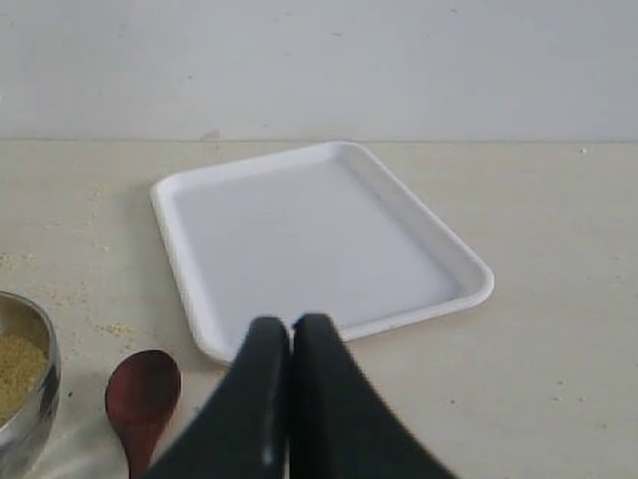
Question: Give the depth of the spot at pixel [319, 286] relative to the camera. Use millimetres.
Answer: 498

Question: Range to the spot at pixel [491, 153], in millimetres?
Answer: 664

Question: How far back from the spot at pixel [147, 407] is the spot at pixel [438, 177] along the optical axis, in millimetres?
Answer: 227

